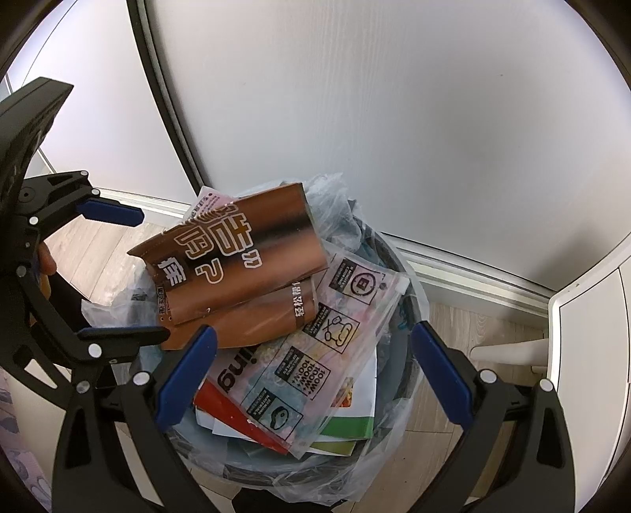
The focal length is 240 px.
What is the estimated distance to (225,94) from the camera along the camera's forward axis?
30.0 centimetres

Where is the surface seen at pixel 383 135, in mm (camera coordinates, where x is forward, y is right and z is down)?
(305, 99, -181)

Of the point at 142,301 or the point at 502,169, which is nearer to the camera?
the point at 142,301

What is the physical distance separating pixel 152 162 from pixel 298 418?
2.154ft

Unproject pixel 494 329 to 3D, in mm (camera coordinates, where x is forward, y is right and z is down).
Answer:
(474, 457, 171)

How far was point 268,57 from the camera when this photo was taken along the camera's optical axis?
23.2 centimetres

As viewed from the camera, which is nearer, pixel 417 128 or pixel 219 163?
pixel 417 128

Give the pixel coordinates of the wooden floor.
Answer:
[98, 253]

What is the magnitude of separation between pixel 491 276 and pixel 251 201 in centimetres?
52.3

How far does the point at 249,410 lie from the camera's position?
0.416ft

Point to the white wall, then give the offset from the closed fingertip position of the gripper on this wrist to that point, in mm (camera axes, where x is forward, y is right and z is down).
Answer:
(394, 117), offset (143, 106, -231)

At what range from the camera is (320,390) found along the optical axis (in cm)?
12.6

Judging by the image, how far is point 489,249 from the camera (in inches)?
16.46

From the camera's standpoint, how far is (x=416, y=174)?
1.126 feet

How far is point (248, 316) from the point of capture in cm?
14.1

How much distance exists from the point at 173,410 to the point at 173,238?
4.26 inches

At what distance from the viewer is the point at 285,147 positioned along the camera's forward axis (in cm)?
37.9

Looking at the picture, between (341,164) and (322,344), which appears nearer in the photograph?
(322,344)

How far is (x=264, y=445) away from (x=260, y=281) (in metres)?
0.104
